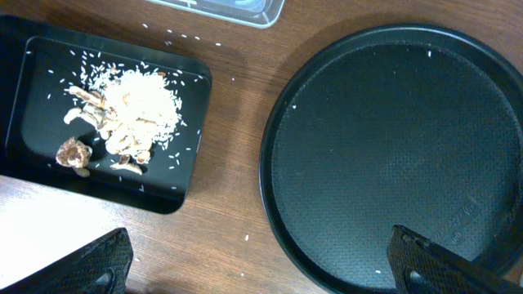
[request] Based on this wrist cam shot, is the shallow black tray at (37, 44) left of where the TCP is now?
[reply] yes
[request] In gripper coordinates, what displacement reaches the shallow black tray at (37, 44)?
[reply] 297 mm left / 42 mm up / 300 mm forward
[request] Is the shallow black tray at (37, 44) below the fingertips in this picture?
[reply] no
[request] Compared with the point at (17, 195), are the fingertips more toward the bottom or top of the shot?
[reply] bottom
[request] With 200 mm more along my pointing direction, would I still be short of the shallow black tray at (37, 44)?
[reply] yes
